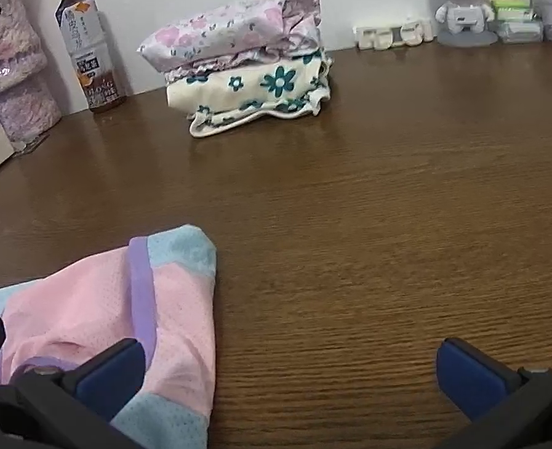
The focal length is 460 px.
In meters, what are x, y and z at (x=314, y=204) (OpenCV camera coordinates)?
(0.026, -0.013, 0.304)

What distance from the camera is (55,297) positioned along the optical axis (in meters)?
0.237

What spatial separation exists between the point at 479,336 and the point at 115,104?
0.626 meters

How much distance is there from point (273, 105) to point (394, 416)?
32.7 centimetres

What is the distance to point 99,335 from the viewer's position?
210 mm

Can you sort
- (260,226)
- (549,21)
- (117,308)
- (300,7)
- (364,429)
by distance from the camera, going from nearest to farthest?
(364,429) → (117,308) → (260,226) → (300,7) → (549,21)

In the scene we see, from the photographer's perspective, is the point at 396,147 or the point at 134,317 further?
the point at 396,147

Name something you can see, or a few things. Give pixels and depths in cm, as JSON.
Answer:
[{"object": "dark brown wooden worktop", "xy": [447, 215], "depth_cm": 25.9}]

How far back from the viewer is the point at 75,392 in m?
0.087

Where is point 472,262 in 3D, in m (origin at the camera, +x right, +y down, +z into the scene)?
(0.103, 0.019, 0.224)

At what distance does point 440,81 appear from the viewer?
43.7 centimetres

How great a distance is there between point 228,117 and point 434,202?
241 millimetres

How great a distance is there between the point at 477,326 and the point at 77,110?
740 mm

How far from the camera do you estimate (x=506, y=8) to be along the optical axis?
49.9cm

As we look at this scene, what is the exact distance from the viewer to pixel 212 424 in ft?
0.605

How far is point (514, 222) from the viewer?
0.239 meters

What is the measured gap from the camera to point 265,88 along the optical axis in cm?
43.4

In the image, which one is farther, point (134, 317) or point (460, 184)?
point (460, 184)
